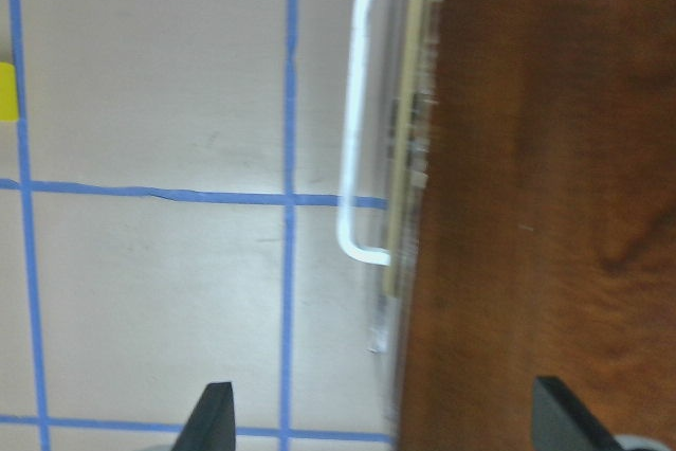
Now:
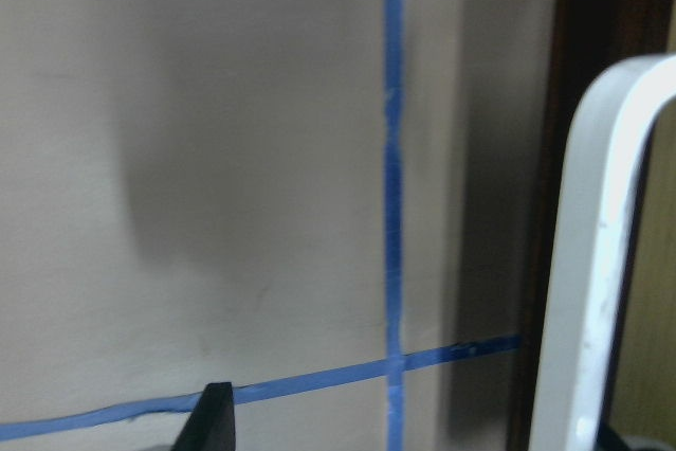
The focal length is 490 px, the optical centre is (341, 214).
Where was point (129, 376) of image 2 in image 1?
[139, 172]
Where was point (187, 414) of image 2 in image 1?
[170, 201]
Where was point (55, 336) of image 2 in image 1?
[106, 142]
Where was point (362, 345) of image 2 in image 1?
[270, 182]
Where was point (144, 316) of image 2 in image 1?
[149, 139]
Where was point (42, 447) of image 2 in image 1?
[95, 202]
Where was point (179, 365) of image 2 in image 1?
[165, 171]
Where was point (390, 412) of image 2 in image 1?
[287, 230]
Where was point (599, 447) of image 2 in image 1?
on the gripper
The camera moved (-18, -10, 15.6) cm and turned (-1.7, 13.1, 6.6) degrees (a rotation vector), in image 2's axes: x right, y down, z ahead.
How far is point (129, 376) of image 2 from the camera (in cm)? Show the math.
Match in image 1: (139, 172)
Lens distortion: small
With the camera's turn undone = (139, 172) rotated by (1.7, -13.1, -6.6) degrees = (-14, 184)
Shift in y = 184 - 376 = -192 px
Pixels from centre = 184 - 214 = -30 px
Depth = (focal length * move down - pixels from centre * move ahead) / shift = (490 * (-10) - (-30) * 15.6) / (-192) = (-4900 - (-468)) / (-192) = -4432 / (-192) = 23.1 cm
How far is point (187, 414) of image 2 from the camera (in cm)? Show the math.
Match in image 1: (170, 201)
Lens distortion: small
With the camera's turn undone = (170, 201) rotated by (1.7, -13.1, -6.6) degrees = (30, 213)
Shift in y = 213 - 414 = -201 px
Pixels from centre = 213 - 214 = -1 px
Depth = (focal length * move down - pixels from centre * move ahead) / shift = (490 * (-10) - (-1) * 15.6) / (-201) = (-4900 - (-15.6)) / (-201) = -4884.4 / (-201) = 24.3 cm
